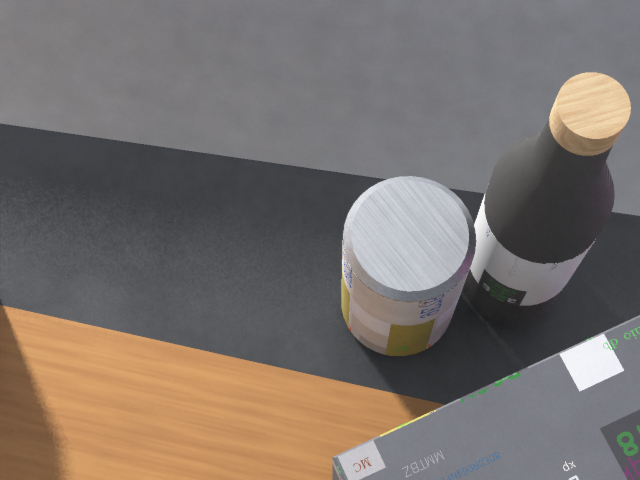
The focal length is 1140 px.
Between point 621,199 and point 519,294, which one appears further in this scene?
point 621,199

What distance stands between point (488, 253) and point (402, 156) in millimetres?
647

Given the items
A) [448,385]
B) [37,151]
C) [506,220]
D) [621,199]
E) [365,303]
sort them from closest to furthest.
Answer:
1. [506,220]
2. [365,303]
3. [448,385]
4. [37,151]
5. [621,199]

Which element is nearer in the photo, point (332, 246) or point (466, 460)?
point (466, 460)

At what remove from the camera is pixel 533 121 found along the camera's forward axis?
43.52 inches

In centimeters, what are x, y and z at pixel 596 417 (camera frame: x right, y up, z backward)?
(10.5, -6.8, -43.5)

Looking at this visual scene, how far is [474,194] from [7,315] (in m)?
0.290

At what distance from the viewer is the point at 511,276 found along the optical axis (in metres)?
0.595

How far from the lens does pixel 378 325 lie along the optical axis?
24.00 inches

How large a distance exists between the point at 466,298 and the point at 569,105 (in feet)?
0.761

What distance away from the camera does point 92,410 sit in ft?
2.161

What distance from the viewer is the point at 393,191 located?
0.571m

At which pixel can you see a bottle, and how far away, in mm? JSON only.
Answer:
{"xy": [547, 203], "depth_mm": 520}

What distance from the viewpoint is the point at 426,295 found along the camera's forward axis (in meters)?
0.555

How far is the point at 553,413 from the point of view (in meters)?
0.436

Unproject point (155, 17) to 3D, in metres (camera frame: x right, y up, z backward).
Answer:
(-0.148, 0.201, -1.031)

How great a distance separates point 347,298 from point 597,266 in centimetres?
16.5

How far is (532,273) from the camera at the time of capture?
58.1 centimetres
